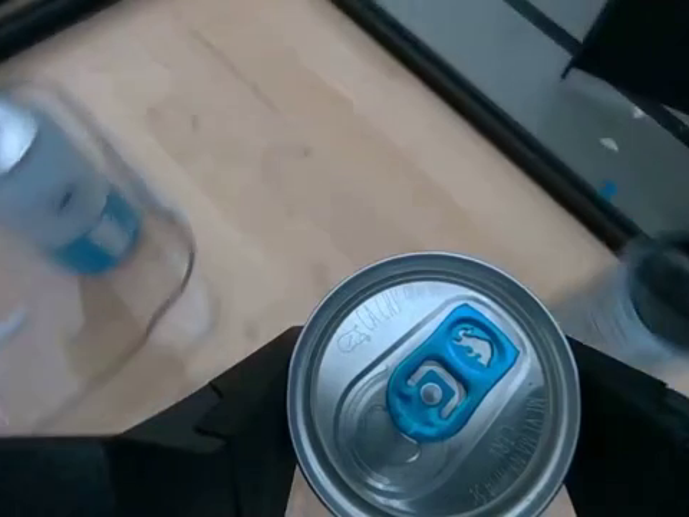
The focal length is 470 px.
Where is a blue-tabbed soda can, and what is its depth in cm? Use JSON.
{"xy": [0, 158], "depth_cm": 21.9}
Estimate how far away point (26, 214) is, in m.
0.240
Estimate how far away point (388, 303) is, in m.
0.092
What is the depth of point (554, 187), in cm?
37.4
